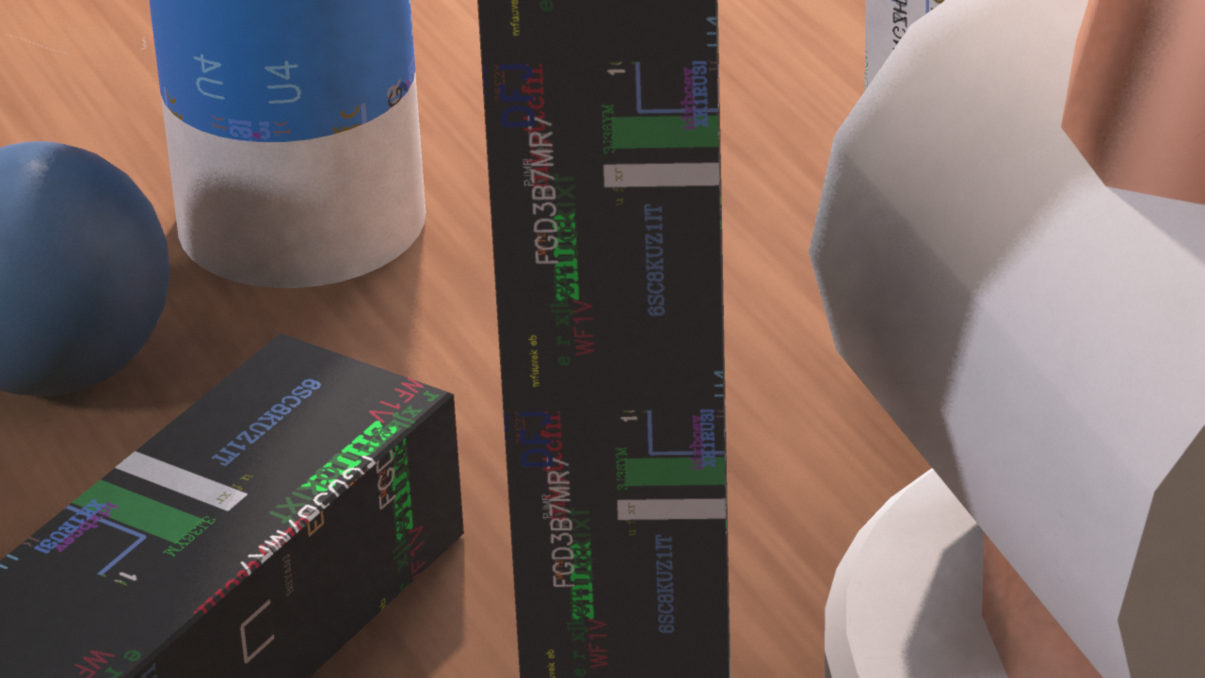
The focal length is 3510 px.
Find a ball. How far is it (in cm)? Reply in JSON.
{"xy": [73, 268], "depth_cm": 75.5}
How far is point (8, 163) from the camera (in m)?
0.765
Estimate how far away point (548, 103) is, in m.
0.567
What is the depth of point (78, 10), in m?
0.938
